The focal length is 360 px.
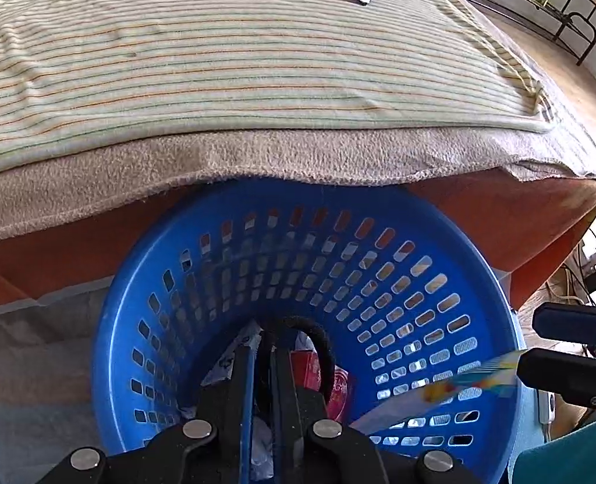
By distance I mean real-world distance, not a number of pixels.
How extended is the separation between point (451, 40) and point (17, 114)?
33.1 cm

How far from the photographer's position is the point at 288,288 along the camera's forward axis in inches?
14.05

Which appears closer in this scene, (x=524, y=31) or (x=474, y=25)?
(x=474, y=25)

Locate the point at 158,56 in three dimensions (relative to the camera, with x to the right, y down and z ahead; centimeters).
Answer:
(-7.2, -10.3, 16.6)

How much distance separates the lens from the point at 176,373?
0.979 ft

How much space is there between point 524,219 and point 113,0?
40.3 cm

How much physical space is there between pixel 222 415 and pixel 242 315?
30.9 centimetres

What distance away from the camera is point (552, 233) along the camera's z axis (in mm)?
343

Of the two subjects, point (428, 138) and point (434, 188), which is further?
point (434, 188)

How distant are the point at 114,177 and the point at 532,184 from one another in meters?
0.307

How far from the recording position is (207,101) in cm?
15.4

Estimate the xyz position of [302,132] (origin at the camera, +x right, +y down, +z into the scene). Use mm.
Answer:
(3, -51, 160)

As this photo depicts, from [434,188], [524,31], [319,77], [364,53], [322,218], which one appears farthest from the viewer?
[524,31]

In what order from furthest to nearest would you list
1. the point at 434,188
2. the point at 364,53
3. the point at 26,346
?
the point at 26,346, the point at 434,188, the point at 364,53

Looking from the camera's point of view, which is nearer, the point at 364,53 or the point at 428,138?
the point at 428,138

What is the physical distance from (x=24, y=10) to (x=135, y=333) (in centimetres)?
25.8

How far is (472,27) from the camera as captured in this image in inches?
12.58

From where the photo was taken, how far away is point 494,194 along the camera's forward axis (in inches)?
10.18

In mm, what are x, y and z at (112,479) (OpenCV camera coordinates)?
(-38, 50, 56)

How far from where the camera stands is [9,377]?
0.298 m

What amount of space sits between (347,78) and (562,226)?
322 millimetres

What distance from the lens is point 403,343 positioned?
1.005 ft

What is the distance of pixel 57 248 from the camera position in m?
0.186
